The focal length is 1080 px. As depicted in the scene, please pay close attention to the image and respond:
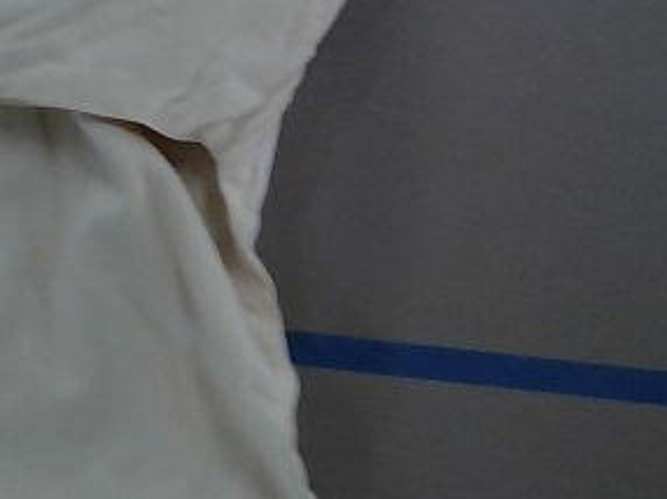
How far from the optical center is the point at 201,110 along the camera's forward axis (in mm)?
301

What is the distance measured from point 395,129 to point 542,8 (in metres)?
0.058

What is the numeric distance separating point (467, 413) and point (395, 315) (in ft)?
0.116

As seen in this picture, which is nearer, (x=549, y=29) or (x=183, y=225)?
(x=183, y=225)

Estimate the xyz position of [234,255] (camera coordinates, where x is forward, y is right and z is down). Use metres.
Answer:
(0.306, -0.028, 0.002)

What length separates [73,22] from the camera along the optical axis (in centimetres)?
31.0

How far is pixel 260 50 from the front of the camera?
30.4 centimetres

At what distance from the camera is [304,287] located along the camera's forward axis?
0.319 metres

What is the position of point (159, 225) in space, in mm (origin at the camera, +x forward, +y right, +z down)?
(304, -49, -7)

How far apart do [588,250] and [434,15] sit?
0.084 meters

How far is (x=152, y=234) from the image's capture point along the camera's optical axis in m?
0.306

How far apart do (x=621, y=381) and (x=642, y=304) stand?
24mm

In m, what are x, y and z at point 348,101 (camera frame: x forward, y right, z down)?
(0.320, 0.005, -0.044)

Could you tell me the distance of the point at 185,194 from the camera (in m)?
0.301

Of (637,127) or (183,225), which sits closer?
(183,225)

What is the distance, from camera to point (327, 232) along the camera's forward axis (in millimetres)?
319

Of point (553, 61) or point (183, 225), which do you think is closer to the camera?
point (183, 225)

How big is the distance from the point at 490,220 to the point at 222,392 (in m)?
0.093

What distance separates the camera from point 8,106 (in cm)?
31.5

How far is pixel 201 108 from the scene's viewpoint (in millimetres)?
301

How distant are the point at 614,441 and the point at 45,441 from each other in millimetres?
163
